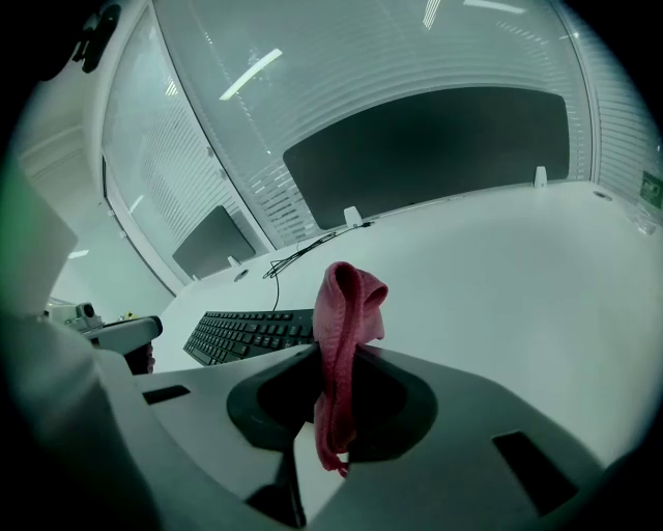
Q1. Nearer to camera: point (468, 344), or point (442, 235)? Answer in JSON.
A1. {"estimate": "point (468, 344)"}

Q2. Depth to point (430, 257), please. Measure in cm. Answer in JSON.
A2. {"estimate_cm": 21.6}

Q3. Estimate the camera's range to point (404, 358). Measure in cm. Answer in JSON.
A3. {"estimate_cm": 7.7}

